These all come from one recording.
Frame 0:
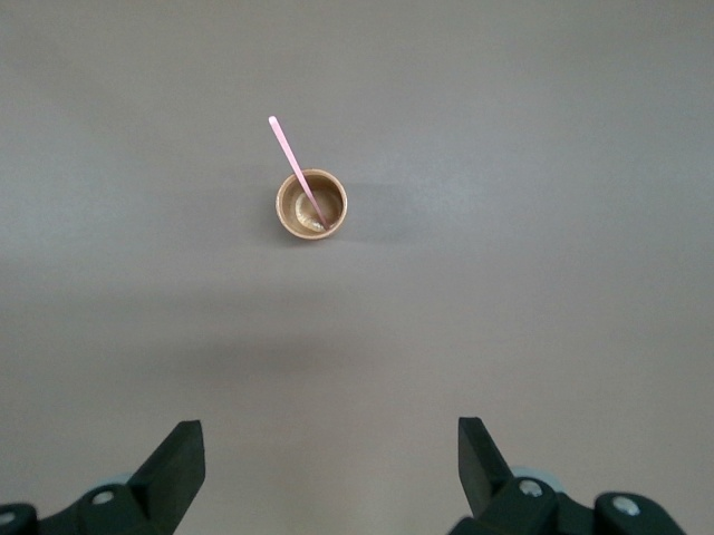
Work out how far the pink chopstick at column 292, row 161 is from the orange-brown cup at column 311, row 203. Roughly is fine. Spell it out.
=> Nine centimetres.
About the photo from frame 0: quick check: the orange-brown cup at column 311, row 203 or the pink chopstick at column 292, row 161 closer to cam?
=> The pink chopstick.
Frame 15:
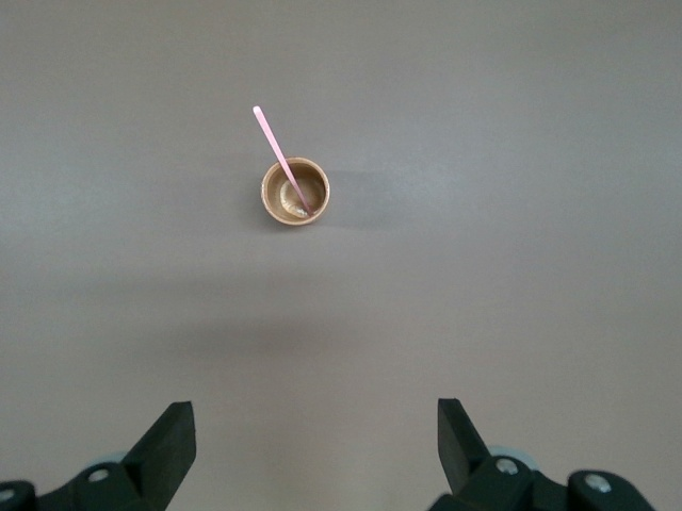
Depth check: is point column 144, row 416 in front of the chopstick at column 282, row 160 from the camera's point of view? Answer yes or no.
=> No.
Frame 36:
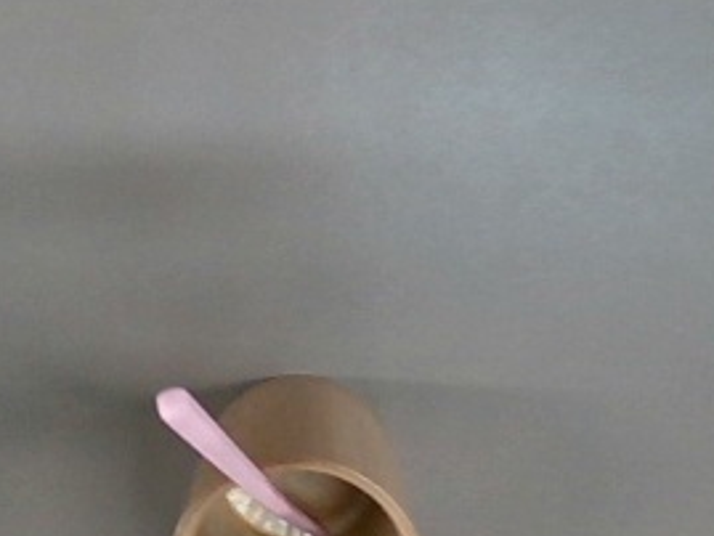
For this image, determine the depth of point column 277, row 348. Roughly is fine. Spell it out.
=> Forty-four centimetres.
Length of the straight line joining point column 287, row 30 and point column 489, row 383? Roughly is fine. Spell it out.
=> Seventeen centimetres.
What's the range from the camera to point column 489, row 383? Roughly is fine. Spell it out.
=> Forty-four centimetres.
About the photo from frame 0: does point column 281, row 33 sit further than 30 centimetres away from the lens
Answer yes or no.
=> Yes.
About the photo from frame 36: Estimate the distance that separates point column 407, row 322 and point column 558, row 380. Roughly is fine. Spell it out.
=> Seven centimetres.
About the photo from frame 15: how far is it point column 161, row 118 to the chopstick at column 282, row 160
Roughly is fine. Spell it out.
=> Twenty-five centimetres.
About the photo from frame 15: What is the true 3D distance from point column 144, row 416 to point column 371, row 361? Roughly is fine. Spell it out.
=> Thirty-seven centimetres.
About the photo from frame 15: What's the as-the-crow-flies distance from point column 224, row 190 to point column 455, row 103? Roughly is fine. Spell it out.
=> Thirty-six centimetres.
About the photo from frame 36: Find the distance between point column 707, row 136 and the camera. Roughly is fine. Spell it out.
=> Forty-four centimetres.
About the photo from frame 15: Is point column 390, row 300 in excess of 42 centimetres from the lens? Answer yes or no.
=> Yes.
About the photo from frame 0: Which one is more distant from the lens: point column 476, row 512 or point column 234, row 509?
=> Point column 234, row 509.
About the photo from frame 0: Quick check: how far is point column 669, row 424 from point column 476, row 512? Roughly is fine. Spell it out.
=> Seventy centimetres.
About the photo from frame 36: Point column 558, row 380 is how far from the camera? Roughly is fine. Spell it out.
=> Forty-five centimetres.
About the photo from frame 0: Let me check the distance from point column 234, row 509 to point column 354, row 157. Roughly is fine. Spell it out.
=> Fifty-six centimetres.
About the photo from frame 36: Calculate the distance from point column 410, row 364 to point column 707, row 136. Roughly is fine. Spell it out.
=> Sixteen centimetres.
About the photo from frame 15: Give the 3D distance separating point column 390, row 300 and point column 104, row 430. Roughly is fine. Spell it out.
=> Forty-nine centimetres.
